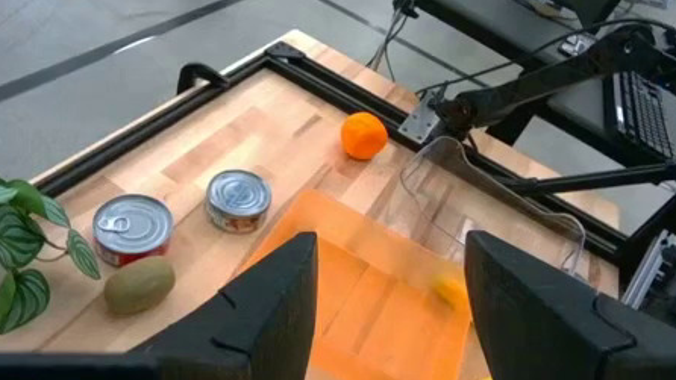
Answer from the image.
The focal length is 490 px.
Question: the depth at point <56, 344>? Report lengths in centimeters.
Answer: 48.7cm, roughly.

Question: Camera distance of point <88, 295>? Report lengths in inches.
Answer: Roughly 20.8in.

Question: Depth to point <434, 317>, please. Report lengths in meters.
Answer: I'd say 0.643m.

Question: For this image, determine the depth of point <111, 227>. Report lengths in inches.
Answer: 22.0in.

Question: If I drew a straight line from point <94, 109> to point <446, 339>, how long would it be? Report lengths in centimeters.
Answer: Roughly 170.5cm in a straight line.

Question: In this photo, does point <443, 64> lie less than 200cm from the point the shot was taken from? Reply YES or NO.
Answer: NO

